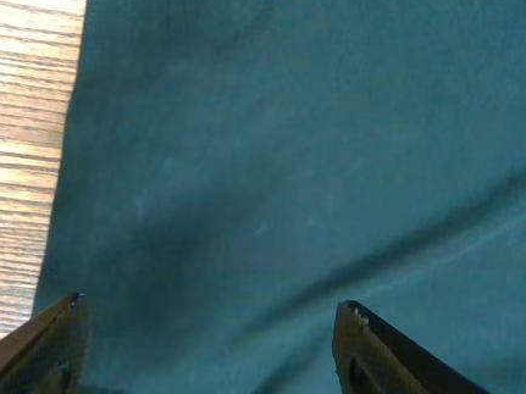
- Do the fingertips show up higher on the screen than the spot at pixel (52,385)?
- Yes.
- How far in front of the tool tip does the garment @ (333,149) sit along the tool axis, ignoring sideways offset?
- 11 cm.
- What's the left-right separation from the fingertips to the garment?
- 6 cm right.
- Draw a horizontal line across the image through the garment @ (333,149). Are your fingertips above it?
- No.
